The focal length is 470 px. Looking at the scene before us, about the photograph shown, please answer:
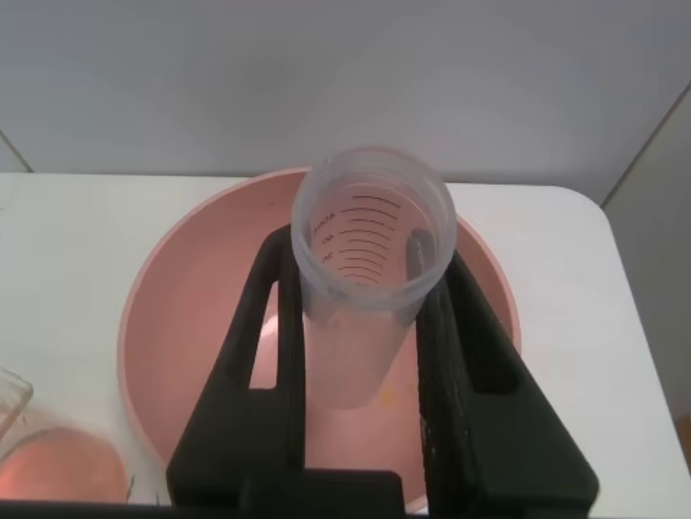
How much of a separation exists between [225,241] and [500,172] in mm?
186

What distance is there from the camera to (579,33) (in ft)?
0.76

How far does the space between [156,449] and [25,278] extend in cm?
18.6

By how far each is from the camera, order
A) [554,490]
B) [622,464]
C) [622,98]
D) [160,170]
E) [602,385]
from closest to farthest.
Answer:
[554,490] → [622,464] → [602,385] → [622,98] → [160,170]

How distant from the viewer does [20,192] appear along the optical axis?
0.31 meters

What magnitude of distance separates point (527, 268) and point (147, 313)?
0.21 meters

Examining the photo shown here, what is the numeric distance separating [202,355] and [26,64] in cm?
19.2

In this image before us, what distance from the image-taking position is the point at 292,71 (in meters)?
0.25

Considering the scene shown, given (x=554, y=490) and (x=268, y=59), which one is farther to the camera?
(x=268, y=59)

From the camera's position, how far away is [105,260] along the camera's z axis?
10.96 inches

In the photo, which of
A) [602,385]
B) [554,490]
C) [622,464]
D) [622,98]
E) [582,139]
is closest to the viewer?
[554,490]

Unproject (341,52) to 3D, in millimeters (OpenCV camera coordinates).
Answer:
(-2, -106, 240)

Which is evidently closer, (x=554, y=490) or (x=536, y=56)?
(x=554, y=490)

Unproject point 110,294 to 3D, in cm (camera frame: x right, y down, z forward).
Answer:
(-13.8, 2.1, 26.5)

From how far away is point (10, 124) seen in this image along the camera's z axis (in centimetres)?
28.3

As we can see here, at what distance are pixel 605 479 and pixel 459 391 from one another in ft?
0.61

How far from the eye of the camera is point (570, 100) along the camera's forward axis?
26.2 cm

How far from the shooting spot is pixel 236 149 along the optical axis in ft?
0.98

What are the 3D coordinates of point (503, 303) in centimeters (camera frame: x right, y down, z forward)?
(6.0, 1.7, 18.1)

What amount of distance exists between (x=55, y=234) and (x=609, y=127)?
344 mm

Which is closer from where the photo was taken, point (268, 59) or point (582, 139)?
point (268, 59)

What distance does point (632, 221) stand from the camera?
0.32 m

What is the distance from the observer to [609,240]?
290 millimetres
